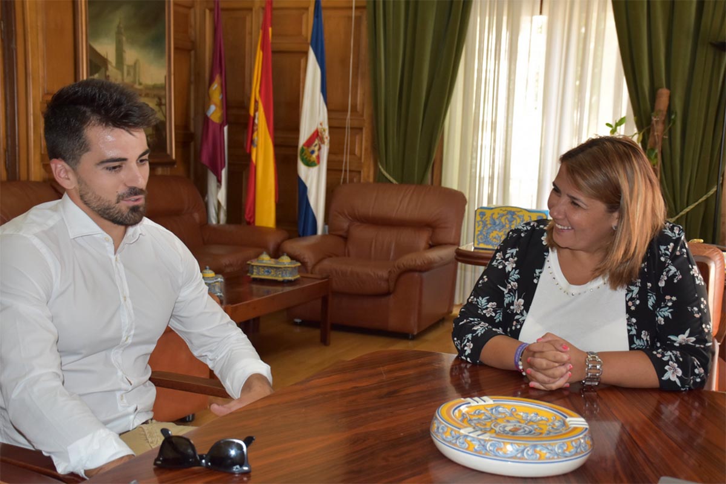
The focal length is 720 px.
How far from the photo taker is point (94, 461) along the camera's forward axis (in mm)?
1381

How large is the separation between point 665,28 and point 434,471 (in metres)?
4.97

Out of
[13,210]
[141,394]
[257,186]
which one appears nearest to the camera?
[141,394]

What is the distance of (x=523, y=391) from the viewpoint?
154cm

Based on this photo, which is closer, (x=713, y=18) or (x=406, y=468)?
(x=406, y=468)

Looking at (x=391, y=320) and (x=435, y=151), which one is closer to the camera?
(x=391, y=320)

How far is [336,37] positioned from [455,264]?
230 centimetres

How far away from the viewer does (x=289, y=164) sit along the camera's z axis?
652cm

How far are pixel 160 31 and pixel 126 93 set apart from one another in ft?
14.6

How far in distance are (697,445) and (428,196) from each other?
4.36m

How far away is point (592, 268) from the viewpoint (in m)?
1.93

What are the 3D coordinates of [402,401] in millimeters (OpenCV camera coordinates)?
(78, 315, 1431)

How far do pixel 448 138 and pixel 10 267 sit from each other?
4.82 metres

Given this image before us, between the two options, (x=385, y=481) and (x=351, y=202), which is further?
(x=351, y=202)

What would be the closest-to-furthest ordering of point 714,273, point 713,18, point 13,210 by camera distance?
point 714,273
point 13,210
point 713,18

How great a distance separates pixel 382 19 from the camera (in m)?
5.95

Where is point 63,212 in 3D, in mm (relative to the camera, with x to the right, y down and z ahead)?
(-717, -70, 1733)

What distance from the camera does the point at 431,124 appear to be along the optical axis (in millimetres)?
5961

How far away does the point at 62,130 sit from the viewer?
68.5 inches

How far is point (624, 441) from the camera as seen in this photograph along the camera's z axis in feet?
4.12

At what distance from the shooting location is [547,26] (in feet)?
18.4

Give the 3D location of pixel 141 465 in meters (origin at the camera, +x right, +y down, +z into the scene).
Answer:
(-0.34, 0.34, 1.11)

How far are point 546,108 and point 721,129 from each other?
49.3 inches
